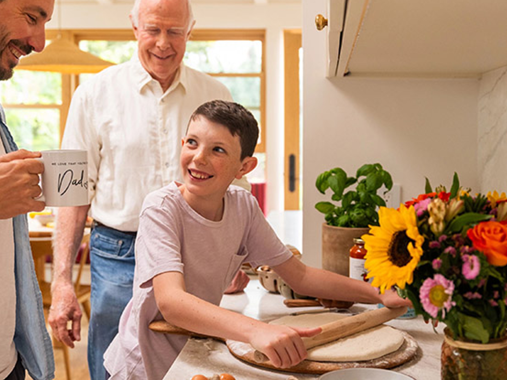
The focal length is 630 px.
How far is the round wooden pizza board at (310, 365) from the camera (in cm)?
113.7
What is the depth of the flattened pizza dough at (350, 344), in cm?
117.2
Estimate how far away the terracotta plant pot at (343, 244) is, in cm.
164.8
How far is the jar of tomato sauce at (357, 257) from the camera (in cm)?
151.9
